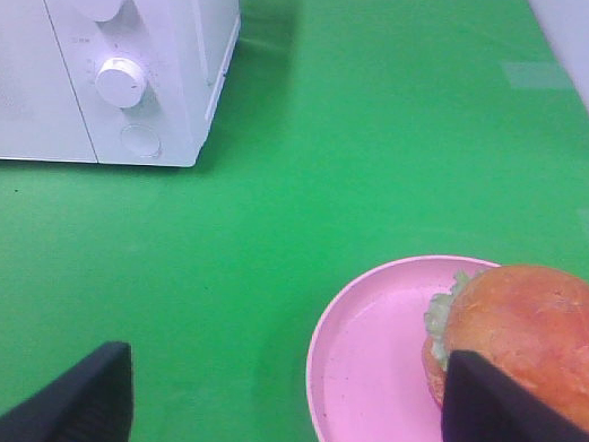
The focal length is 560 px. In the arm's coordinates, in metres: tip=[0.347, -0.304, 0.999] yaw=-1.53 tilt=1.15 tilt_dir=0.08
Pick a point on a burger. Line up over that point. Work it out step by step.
Burger: at (537, 332)
Going straight down, the gripper lands: below the image
Offset right in the image: about 0.121 m
Offset up in the image: about 0.109 m
Image right, in the arm's axes = (cos(yaw), sin(yaw)) = (cos(-1.53), sin(-1.53)) = (0.041, -0.999)
Image up, in the arm's axes = (-sin(yaw), cos(yaw)) = (0.999, 0.041)
Move = offset right * image right + offset up * image up = 0.121 * (0.041, -0.999) + 0.109 * (0.999, 0.041) = (0.114, -0.116) m
New position = tip + move = (0.347, -0.304) + (0.114, -0.116) = (0.461, -0.420) m
Length of the move = sqrt(0.114^2 + (-0.116)^2) = 0.163 m
Lined up before moving (within 0.02 m)? 0.163 >= 0.02, so no
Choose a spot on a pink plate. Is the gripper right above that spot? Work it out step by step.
Pink plate: at (369, 383)
Going straight down, the gripper lands: below the image
Offset right in the image: about 0.040 m
Offset up in the image: about 0.135 m
Image right, in the arm's axes = (cos(yaw), sin(yaw)) = (cos(-1.53), sin(-1.53)) = (0.041, -0.999)
Image up, in the arm's axes = (-sin(yaw), cos(yaw)) = (0.999, 0.041)
Move = offset right * image right + offset up * image up = 0.040 * (0.041, -0.999) + 0.135 * (0.999, 0.041) = (0.137, -0.034) m
New position = tip + move = (0.347, -0.304) + (0.137, -0.034) = (0.484, -0.338) m
Length of the move = sqrt(0.137^2 + (-0.034)^2) = 0.141 m
Lined up (within 0.02 m)? 0.141 >= 0.02, so no
